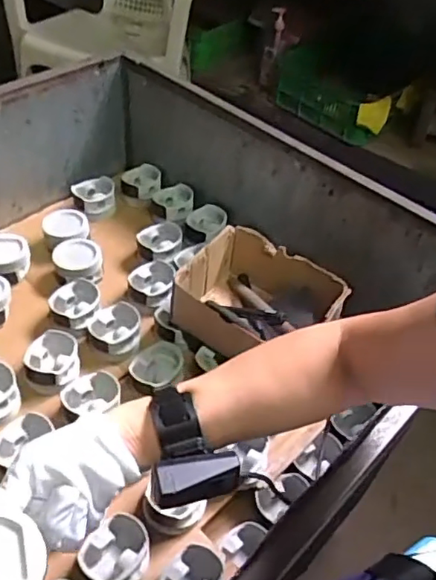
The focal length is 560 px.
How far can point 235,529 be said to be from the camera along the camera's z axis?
2.217 feet

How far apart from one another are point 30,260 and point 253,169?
1.269ft

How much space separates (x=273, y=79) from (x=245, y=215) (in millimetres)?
1102

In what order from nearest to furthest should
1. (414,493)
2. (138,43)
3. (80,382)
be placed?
(80,382) → (414,493) → (138,43)

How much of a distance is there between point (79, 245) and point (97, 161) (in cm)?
24.2

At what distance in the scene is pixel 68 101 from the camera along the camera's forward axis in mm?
972

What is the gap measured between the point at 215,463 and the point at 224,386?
0.06 meters

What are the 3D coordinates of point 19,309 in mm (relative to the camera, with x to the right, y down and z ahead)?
(-307, 33, 875)

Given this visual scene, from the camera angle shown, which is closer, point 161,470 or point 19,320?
point 161,470

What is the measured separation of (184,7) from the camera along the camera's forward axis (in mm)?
1509

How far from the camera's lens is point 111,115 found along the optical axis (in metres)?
1.05

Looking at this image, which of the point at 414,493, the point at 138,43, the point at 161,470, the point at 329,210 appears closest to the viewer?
the point at 161,470

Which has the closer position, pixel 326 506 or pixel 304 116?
pixel 326 506

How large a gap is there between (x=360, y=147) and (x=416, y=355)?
5.337ft

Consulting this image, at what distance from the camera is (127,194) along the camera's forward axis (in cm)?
105.8

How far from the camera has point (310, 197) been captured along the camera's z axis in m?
0.85

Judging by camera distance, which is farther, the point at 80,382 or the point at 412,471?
the point at 412,471

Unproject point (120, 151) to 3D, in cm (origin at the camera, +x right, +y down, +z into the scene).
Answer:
(-18.7, -26.3, 110.0)

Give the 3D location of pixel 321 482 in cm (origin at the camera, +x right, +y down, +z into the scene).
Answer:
(8.8, 16.6, 46.9)

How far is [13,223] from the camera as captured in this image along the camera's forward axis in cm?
102.6

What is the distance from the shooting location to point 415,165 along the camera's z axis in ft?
5.88

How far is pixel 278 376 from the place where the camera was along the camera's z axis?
462mm

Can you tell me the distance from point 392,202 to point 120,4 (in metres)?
1.38
